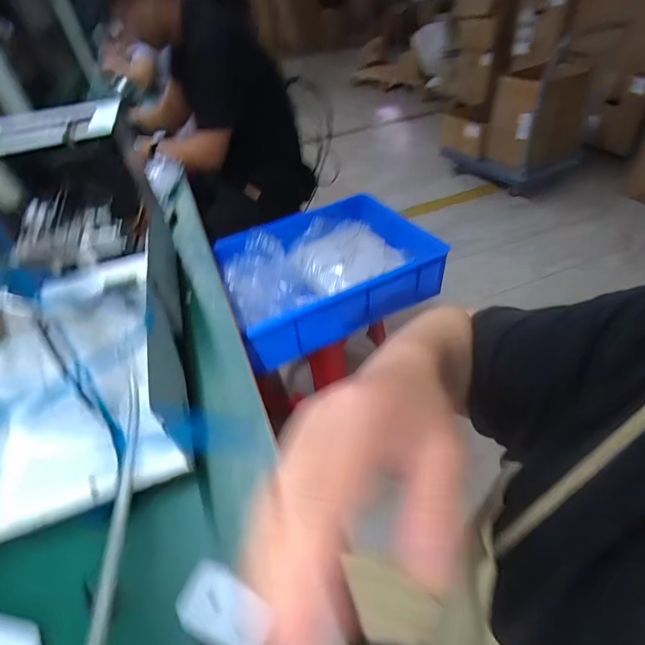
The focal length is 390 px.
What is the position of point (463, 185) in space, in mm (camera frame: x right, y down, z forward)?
(949, -923, 2630)

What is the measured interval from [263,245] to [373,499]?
2.958 ft

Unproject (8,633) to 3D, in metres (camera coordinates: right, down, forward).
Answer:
(-0.262, 0.260, 0.327)

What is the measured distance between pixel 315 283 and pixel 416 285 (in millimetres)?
263

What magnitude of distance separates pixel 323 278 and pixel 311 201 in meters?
0.488

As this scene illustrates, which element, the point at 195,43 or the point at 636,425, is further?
the point at 195,43

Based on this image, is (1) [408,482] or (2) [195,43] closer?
(1) [408,482]

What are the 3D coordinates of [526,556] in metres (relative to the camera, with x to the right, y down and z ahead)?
(0.119, 0.137, 0.228)

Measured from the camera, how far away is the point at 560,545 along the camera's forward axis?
0.687 feet

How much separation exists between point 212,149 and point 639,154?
1964 mm

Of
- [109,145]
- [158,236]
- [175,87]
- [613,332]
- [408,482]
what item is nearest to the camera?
[408,482]

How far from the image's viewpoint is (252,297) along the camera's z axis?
91.9cm

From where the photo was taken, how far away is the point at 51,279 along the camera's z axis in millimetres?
476

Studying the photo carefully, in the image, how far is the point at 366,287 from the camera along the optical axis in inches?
34.01

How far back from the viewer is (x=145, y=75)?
1.641 m

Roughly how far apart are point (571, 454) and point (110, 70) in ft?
8.980

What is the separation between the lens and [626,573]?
173mm

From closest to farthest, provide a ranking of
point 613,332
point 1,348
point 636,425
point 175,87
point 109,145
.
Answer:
point 636,425, point 613,332, point 1,348, point 109,145, point 175,87

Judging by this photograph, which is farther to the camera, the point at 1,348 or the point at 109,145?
the point at 109,145

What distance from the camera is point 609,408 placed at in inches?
8.58

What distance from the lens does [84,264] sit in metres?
0.493

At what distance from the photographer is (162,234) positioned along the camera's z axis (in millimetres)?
778

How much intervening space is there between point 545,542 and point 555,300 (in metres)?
1.750
